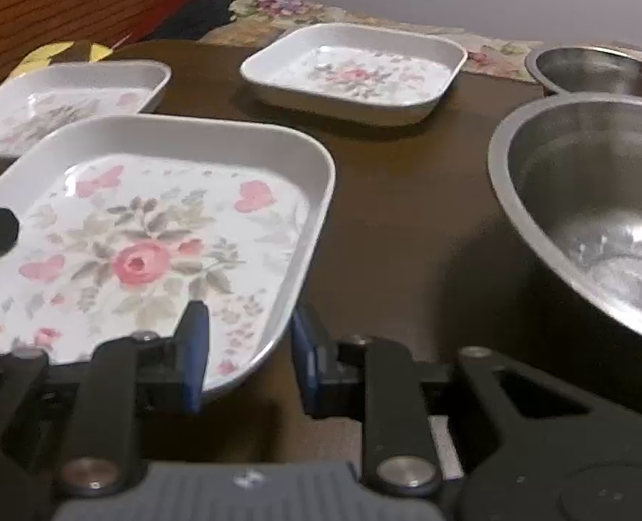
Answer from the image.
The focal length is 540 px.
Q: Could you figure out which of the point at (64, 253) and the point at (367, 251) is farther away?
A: the point at (367, 251)
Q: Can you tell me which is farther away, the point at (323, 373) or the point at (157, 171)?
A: the point at (157, 171)
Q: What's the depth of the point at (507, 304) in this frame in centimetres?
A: 22.2cm
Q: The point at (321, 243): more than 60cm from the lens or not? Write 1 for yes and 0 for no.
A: 0
